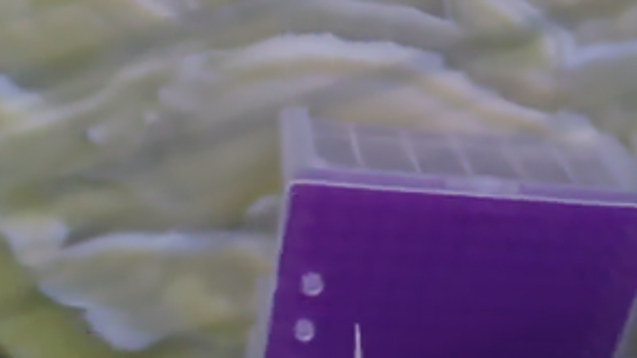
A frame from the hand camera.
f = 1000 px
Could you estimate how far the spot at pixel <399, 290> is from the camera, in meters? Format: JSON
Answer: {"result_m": 0.314}
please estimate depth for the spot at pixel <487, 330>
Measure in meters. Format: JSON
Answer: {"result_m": 0.328}
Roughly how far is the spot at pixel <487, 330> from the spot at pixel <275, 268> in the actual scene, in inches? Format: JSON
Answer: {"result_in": 2.9}
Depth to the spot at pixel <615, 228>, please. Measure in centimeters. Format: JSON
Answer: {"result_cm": 30.8}
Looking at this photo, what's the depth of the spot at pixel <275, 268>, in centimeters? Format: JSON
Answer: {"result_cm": 30.7}
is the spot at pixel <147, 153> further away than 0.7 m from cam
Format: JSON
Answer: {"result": false}
